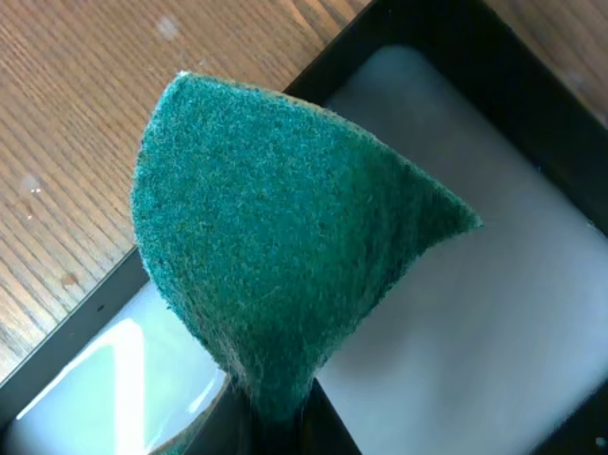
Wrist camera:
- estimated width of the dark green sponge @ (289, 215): 0.057 m
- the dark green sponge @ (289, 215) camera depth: 0.080 m
